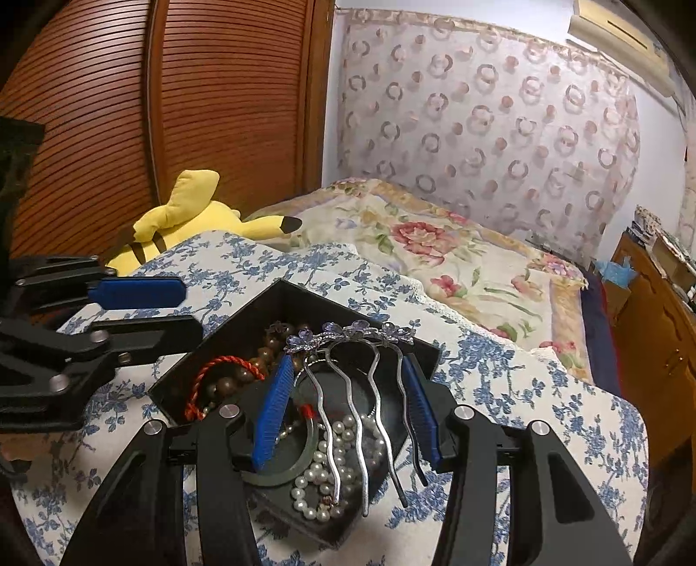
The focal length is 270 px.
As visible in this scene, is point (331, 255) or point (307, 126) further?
point (307, 126)

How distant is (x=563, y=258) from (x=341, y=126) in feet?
6.570

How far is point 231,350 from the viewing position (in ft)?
0.558

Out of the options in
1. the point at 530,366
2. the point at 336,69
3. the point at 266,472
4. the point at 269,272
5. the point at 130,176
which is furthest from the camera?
the point at 336,69

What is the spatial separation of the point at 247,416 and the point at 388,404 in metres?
0.124

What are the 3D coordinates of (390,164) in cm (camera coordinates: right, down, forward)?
(33.8, -99.1, 187.1)

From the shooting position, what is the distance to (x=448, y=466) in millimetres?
63

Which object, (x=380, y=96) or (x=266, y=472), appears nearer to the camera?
(x=266, y=472)

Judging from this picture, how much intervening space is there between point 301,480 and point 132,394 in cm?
15.8

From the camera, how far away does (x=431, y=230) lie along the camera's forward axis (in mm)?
1056

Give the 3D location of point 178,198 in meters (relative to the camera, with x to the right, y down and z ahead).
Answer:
(-0.374, -0.213, 0.483)

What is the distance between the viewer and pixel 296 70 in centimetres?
84.4

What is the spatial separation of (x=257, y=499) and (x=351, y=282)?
0.737 ft

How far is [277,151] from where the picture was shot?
1017 mm

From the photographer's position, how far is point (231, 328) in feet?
0.543

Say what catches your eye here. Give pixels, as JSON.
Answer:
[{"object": "silver hair comb", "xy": [348, 392]}]

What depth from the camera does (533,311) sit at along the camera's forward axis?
0.699 meters

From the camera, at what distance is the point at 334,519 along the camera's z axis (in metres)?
0.114
